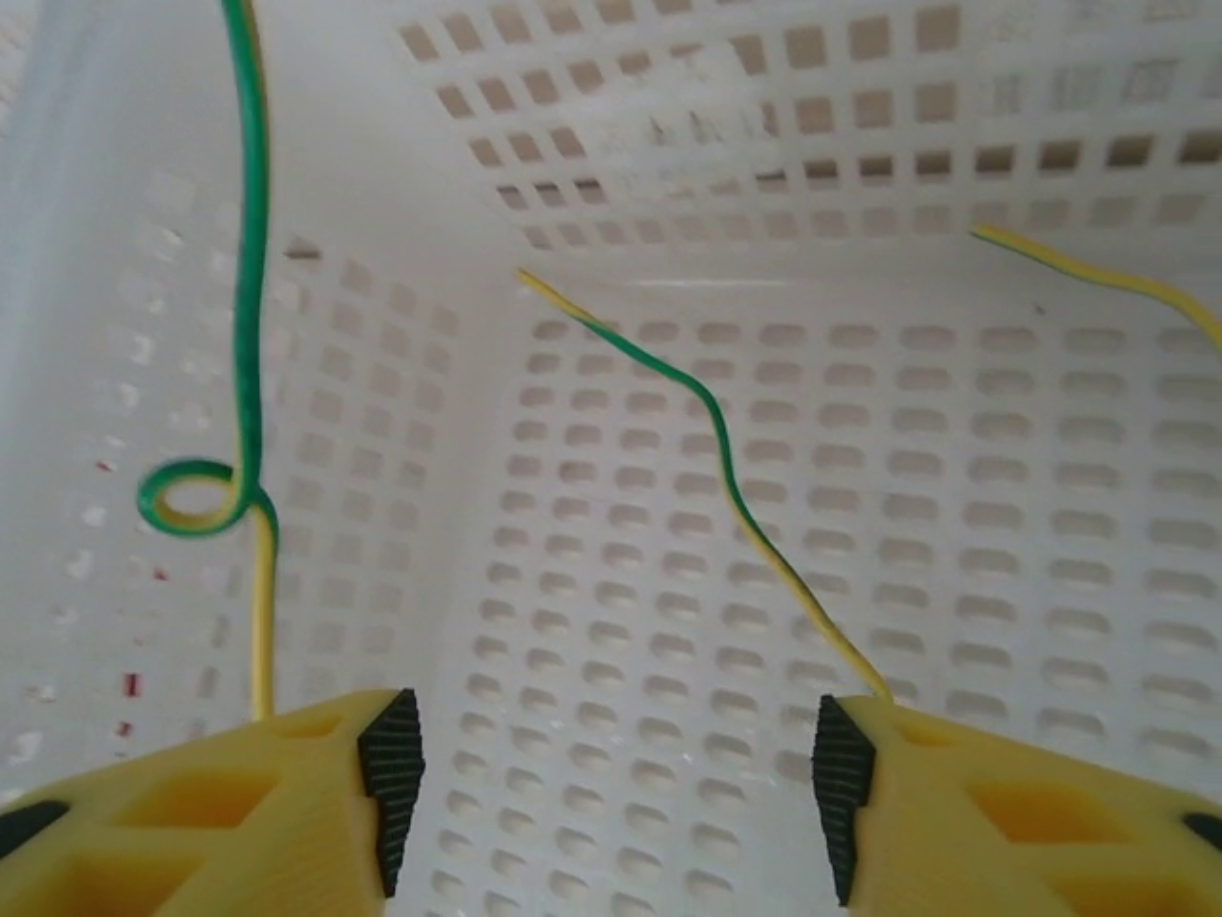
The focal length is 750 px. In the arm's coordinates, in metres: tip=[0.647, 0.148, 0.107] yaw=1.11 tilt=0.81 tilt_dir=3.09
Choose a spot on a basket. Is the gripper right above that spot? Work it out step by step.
Basket: at (978, 438)
Spot straight below the gripper: (749, 699)
Error right in the image ≈ 0.050 m
Error up in the image ≈ 0.052 m
Image right, in the arm's axes = (cos(yaw), sin(yaw)) = (cos(1.11), sin(1.11)) = (0.445, 0.896)
Image up, in the arm's axes = (-sin(yaw), cos(yaw)) = (-0.896, 0.445)
Move = error right · image right + error up · image up = 0.050 · (0.445, 0.896) + 0.052 · (-0.896, 0.445) = (-0.024, 0.068) m
New position = tip + move = (0.647, 0.148) + (-0.024, 0.068) = (0.623, 0.216) m
Length of the move = √((-0.024)² + 0.068²) = 0.072 m
Lined up (within 0.02 m)? 0.072 ≥ 0.02, so no
